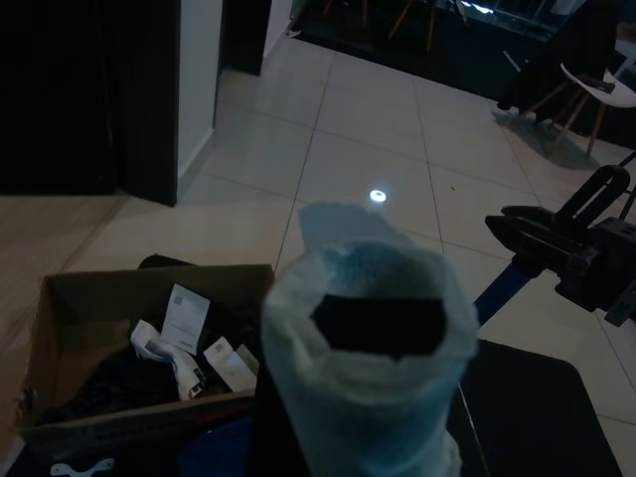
Tell me the distance between the surface at (252, 353) and the surface at (395, 215). Give it in centimetres. Just the number.
Answer: 72.9
Tell me the distance between the surface at (65, 201) and the surface at (397, 154). Give it in centimetres. Just the number.
Answer: 116.3
Tell me the distance between the surface at (269, 271) and the surface at (200, 457). Give it in centimetres. Just the number.
Answer: 34.1
Compare the surface at (200, 457) with the surface at (65, 201): which one is closer to the camera?
Answer: surface at (200, 457)
How far is the surface at (395, 215) from where the picture was taken? Give it in centimetres. Just the number.
Answer: 130.9
